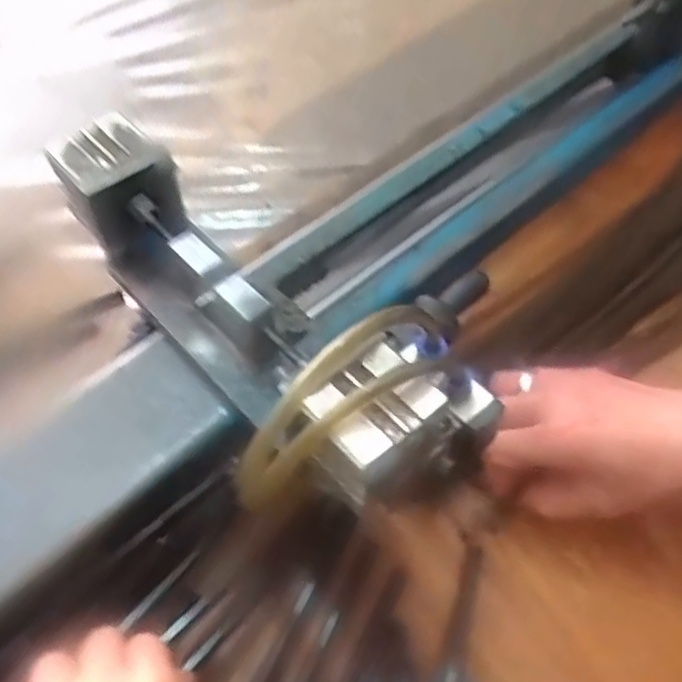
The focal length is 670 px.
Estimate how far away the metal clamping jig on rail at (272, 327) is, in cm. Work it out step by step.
Endpoints: (81, 222), (500, 403)
True span: about 24.1 cm
Span in the image = sqrt((500 - 81)^2 + (403 - 222)^2) = 456 px
Distance = focal length * true span / span in the image = 670 * 24.1 / 456 = 35.4 cm
